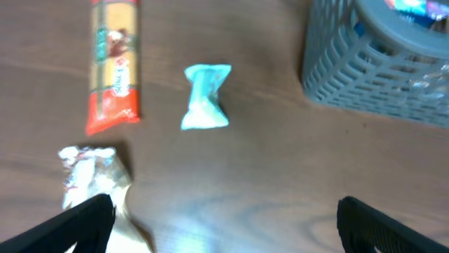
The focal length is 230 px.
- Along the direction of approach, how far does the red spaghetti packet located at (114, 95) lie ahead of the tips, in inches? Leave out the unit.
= 12.4
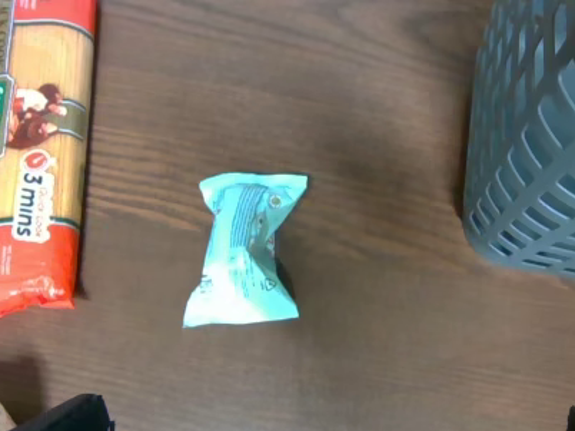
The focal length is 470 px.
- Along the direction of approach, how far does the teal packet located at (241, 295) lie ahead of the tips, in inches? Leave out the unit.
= 8.2
